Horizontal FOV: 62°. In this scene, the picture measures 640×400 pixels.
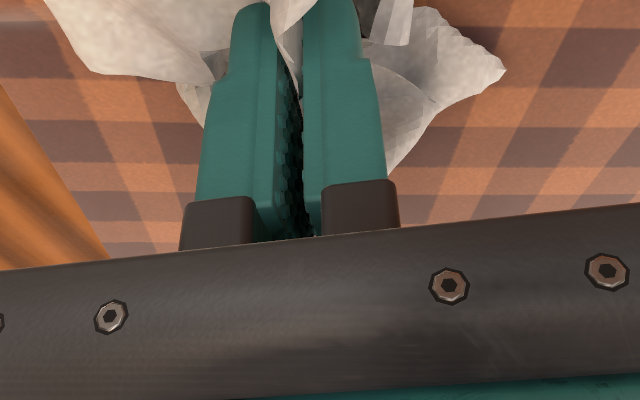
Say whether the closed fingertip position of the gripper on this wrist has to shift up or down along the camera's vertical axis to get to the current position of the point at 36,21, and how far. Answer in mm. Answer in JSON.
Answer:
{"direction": "up", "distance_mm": 24}

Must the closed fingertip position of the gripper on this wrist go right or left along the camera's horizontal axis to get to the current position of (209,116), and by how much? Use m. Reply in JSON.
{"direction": "left", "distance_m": 0.017}

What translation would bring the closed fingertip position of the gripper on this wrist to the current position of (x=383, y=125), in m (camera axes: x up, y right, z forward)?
(-0.010, 0.022, 0.034)

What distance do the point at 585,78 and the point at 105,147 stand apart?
0.631 ft

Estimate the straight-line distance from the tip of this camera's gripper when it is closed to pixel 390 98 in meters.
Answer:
0.048

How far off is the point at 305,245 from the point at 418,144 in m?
0.166

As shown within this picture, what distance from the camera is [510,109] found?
21.0 centimetres

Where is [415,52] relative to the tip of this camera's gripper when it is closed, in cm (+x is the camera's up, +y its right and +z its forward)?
(1.5, 3.4, 4.4)

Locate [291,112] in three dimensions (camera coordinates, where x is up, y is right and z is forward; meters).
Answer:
(0.018, -0.006, 0.107)

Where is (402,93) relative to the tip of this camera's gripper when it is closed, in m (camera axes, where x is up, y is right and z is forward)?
(0.001, 0.029, 0.041)

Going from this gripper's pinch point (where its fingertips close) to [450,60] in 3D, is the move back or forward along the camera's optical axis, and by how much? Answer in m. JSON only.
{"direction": "forward", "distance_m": 0.038}

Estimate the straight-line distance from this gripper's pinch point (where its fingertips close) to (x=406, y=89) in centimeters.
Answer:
5.0

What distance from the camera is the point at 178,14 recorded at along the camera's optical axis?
11.1 centimetres

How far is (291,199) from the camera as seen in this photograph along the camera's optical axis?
9.6cm

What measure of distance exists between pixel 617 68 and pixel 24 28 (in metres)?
0.206

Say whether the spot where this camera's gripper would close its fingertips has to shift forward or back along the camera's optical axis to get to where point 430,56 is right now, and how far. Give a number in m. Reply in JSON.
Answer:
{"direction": "forward", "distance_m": 0.040}

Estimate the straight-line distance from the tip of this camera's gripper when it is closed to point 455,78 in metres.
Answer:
0.060

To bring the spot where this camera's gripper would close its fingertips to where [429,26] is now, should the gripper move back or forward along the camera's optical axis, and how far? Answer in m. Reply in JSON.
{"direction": "forward", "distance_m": 0.039}

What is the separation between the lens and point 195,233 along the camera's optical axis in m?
0.080

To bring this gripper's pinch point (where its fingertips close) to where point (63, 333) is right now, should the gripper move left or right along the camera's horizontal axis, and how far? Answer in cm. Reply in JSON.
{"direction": "left", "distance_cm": 3.1}
